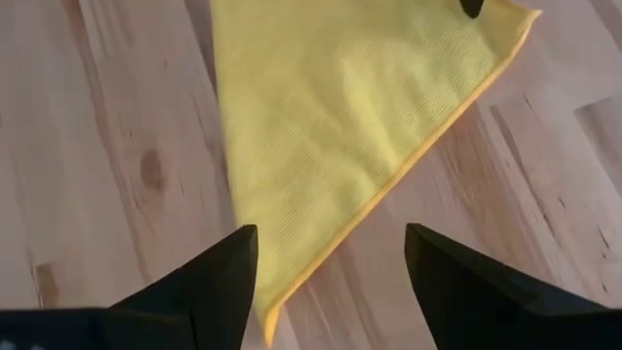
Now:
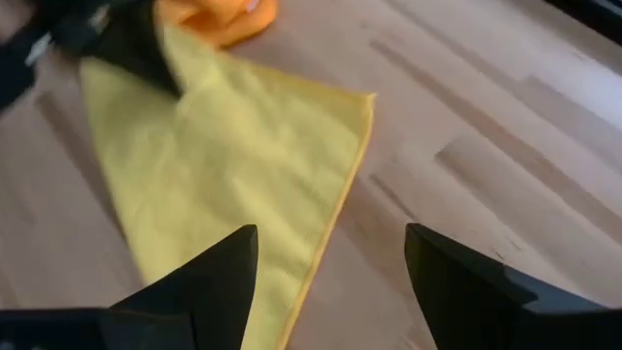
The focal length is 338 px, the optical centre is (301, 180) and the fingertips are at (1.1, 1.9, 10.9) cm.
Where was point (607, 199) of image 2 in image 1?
out of view
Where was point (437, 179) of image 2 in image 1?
[569, 135]
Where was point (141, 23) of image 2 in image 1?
out of view
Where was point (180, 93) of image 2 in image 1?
out of view
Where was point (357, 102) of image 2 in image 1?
[515, 15]
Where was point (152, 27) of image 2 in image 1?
out of view
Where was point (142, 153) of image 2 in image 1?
[255, 3]
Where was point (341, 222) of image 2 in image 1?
[440, 143]
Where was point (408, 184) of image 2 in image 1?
[531, 129]
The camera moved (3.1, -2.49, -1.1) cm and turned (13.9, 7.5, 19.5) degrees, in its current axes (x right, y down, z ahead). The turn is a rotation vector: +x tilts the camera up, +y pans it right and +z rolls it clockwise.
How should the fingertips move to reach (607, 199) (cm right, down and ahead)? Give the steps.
In image 1: out of view, so can't triangulate
Depth ≈ 24.1 cm
Right of the camera ≈ 22.1 cm
Down from the camera ≈ 1.4 cm
Offset = (right, down, depth) − fingertips = (22.1, 1.4, 24.1) − (1.1, 1.9, 10.9) = (21.0, -0.5, 13.2) cm
Between the fingers? no
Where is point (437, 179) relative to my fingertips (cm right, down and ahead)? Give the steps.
In image 1: (569, 135)
Lens distortion: small
Corrected for the turn = (569, 135) rotated by (-13.9, -7.5, -19.5) degrees = (484, 146)
Shift in x = 484 − 437 = 47 px
Pixels from centre = 484 − 301 = 183 px
Depth = (focal length × move right − pixels from centre × move ahead) / shift = (338 × 3.1 − 183 × (-1.1)) / 47 = (1047.8 − (-201.3)) / 47 = 1249.1 / 47 = 26.6 cm
Right of the camera = (x − centre x) × depth / focal length = (437 − 301) × 26.6 / 338 = 10.7 cm
Down from the camera = (y − centre y) × depth / focal length = (179 − 180) × 26.6 / 338 = -0.1 cm
Offset = (right, down, depth) − fingertips = (10.7, -0.1, 26.6) − (1.1, 1.9, 10.9) = (9.6, -2.0, 15.7) cm
Between the fingers? no
